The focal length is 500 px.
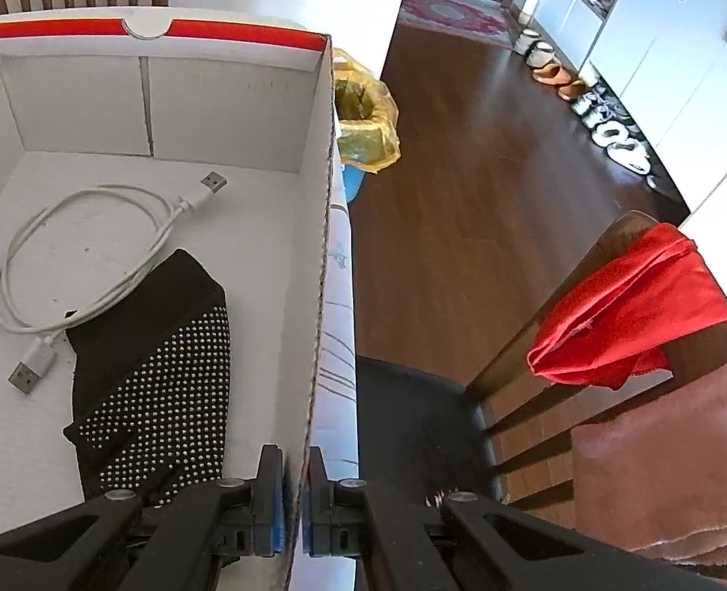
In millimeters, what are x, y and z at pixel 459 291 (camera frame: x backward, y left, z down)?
(-1260, -244, -12)

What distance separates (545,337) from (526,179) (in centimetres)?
132.0

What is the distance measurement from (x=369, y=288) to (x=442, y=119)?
82.8 centimetres

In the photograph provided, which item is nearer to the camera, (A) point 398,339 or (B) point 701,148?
(A) point 398,339

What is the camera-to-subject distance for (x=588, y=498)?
1.272ft

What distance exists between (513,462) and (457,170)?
1155mm

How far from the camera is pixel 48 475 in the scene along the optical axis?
18.3cm

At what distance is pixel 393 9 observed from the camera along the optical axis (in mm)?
1110

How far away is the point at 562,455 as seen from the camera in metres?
0.528

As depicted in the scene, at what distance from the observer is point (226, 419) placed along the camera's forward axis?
0.213 meters

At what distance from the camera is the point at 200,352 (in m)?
0.217

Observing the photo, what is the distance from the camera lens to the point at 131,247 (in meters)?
0.260

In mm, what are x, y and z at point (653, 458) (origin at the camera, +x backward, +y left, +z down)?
(-336, -235, 121)

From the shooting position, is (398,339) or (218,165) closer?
(218,165)

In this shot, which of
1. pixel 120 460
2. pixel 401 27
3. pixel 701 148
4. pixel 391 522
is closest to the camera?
pixel 391 522

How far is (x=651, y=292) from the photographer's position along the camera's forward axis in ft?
1.194

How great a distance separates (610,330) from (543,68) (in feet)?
7.090

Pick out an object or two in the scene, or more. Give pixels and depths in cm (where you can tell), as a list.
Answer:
- box (315, 264)
- floor (463, 173): 154.0 cm
